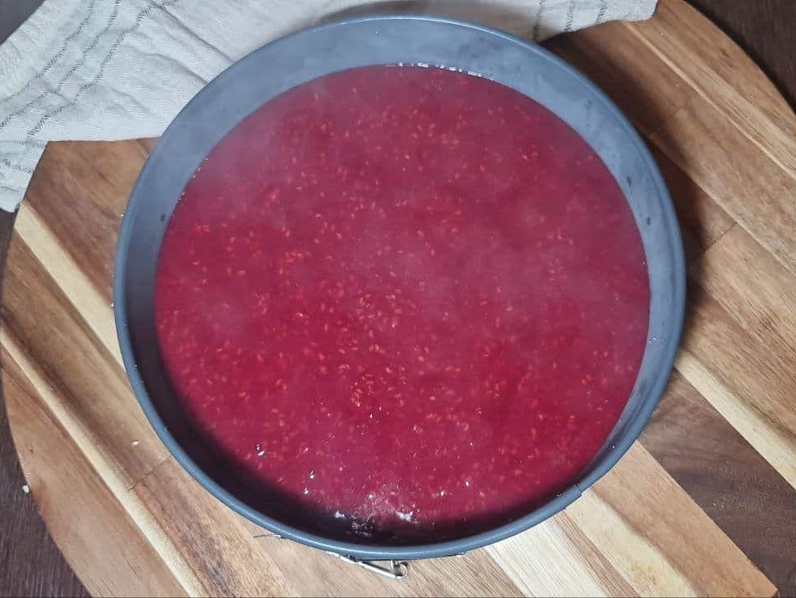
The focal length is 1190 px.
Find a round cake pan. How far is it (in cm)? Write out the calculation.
Position in the image: (359, 53)
Endpoints: (118, 257), (665, 189)
Apparent size = √((665 − 118)² + (257 − 189)²) = 551 px
Actual size ≈ 25.5 cm
Depth = focal length × actual size ÷ apparent size = 1190 × 25.5 ÷ 551 = 55.1 cm
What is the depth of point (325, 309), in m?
0.553
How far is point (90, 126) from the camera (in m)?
0.576
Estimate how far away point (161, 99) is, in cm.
59.1
